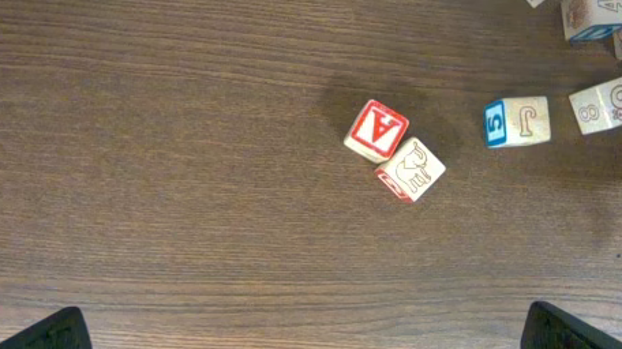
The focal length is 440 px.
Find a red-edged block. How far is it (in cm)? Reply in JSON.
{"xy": [377, 132], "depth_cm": 28.6}
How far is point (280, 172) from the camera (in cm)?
31.2
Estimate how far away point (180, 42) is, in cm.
31.5
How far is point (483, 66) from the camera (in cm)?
32.7
